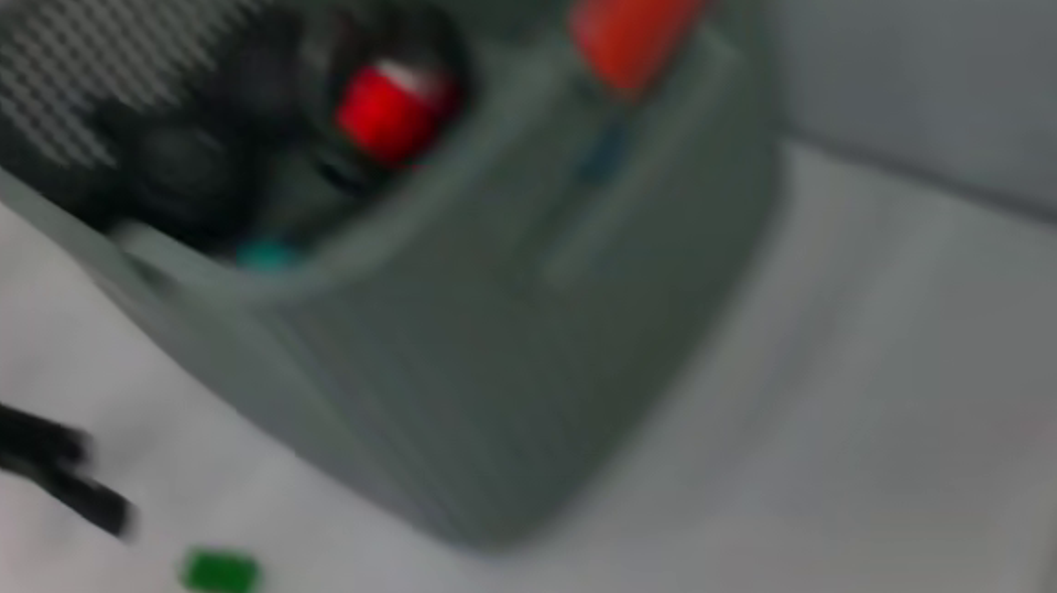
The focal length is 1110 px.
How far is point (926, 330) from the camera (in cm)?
43.6
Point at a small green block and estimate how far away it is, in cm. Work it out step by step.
Location: (217, 573)
Endpoints: (183, 567), (260, 581)
Size in the image = √((260 - 183)² + (581 - 567)²) = 78 px
Real size ≈ 3.3 cm
Distance = focal length · real size / size in the image = 1110 · 3.3 / 78 = 47.0 cm
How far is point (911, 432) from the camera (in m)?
0.414
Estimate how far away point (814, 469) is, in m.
0.417
